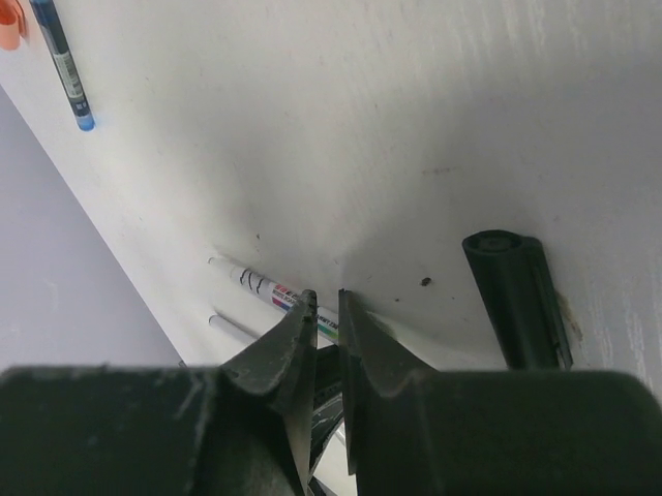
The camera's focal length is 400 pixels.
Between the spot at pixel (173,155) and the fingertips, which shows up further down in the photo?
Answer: In the photo, the fingertips appear further down.
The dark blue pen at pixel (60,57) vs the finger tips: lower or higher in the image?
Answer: The dark blue pen at pixel (60,57) is higher in the image.
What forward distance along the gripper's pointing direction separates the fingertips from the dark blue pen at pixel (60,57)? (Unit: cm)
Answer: Only counting the approach direction, the dark blue pen at pixel (60,57) is forward of the fingertip plane by 15.1cm.
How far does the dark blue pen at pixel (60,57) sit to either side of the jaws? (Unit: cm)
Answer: The lateral move that lines the hand up with the dark blue pen at pixel (60,57) is 15.6cm to the left.
